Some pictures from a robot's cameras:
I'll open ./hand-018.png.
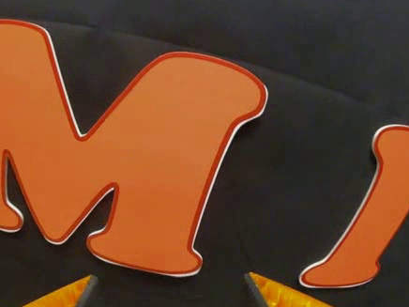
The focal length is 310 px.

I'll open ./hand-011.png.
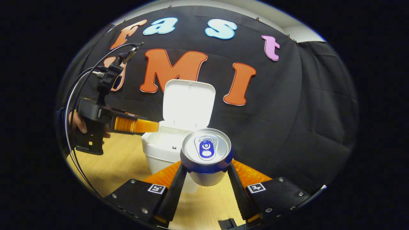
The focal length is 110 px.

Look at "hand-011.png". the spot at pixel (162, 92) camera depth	51.5 cm
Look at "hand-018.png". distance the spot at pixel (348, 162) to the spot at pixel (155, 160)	21.2 cm
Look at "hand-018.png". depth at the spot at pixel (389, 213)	34.3 cm
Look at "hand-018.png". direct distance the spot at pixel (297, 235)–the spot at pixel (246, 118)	17.4 cm
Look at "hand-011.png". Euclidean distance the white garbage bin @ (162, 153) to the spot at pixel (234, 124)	57.1 cm
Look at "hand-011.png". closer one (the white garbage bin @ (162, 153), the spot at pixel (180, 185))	the spot at pixel (180, 185)
